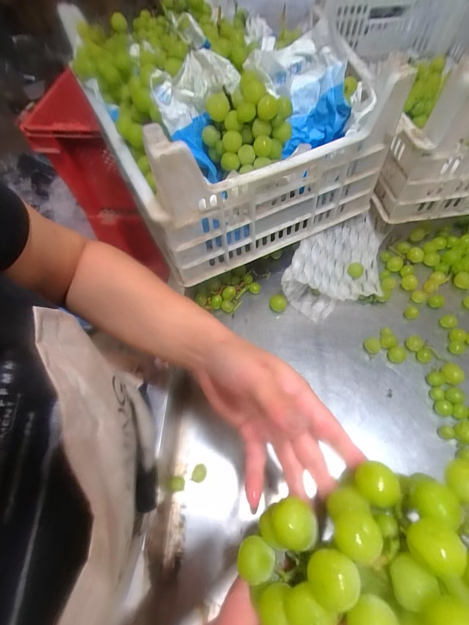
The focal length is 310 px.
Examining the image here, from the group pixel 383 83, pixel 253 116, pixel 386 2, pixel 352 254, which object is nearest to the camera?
pixel 383 83

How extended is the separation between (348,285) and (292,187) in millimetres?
207

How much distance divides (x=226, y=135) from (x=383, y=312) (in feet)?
1.280

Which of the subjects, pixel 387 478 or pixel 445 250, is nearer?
pixel 387 478

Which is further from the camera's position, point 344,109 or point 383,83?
point 344,109

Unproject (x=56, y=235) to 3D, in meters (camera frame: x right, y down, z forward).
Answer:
(-0.167, -0.073, 0.293)

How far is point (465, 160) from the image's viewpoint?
457mm

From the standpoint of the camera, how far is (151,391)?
1.375 ft

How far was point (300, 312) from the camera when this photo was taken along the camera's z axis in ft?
1.826

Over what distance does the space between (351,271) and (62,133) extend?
862mm

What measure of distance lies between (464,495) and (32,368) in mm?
274

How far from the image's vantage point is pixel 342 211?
0.548 m

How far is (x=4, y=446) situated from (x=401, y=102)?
1.807ft

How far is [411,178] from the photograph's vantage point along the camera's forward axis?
473mm

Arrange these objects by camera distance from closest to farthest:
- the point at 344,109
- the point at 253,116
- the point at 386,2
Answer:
1. the point at 253,116
2. the point at 344,109
3. the point at 386,2

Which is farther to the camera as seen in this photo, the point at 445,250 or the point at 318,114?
the point at 445,250

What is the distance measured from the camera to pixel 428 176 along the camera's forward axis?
0.473m

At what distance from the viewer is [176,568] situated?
15.42 inches

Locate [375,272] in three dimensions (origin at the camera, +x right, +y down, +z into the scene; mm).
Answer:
(267, -77, 585)

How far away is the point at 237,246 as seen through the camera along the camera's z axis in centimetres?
49.8

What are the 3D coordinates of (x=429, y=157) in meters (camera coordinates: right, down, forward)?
(0.282, -0.225, 0.444)

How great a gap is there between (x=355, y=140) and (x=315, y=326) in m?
0.287

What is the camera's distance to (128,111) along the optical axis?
18.11 inches
